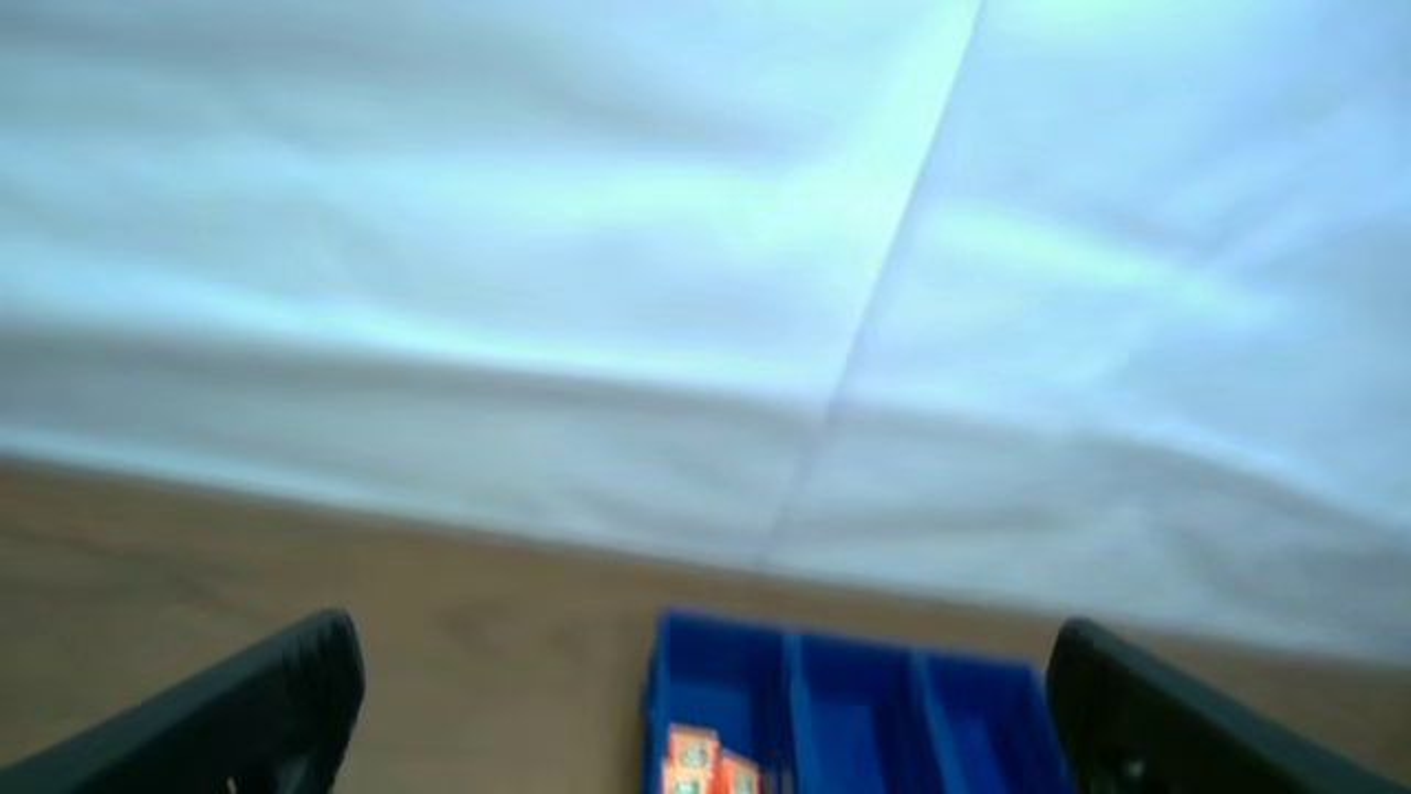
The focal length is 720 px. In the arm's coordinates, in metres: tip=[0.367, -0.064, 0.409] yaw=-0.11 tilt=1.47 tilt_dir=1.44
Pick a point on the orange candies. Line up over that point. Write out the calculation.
Orange candies: at (706, 759)
Spot straight below the gripper: below the image
Offset right in the image: about 0.096 m
Offset up in the image: about 0.215 m
Image right, in the arm's axes = (cos(yaw), sin(yaw)) = (cos(-0.11), sin(-0.11)) = (0.994, -0.110)
Image up, in the arm's axes = (-sin(yaw), cos(yaw)) = (0.110, 0.994)
Move = offset right * image right + offset up * image up = 0.096 * (0.994, -0.110) + 0.215 * (0.110, 0.994) = (0.119, 0.203) m
Goal = tip + move = (0.367, -0.064) + (0.119, 0.203) = (0.486, 0.139) m
Length of the move = sqrt(0.119^2 + 0.203^2) = 0.235 m
Lined up before the move (within 0.02 m)? 0.235 >= 0.02, so no
